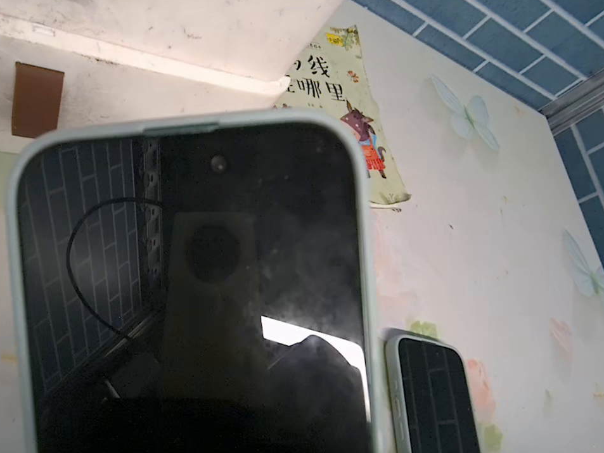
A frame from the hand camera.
Estimate how far from the lens the spot at <88, 201> is.
Roughly 7.6 centimetres.
Identify whichever of the spot at <440, 312> and the spot at <364, 77> lies farther from the camera.
The spot at <364, 77>.
So which is further, the spot at <196, 75> or the spot at <383, 99>?
The spot at <383, 99> is more distant.
what is distance of the spot at <2, 421> to the camera
I'd estimate 15.9 centimetres.
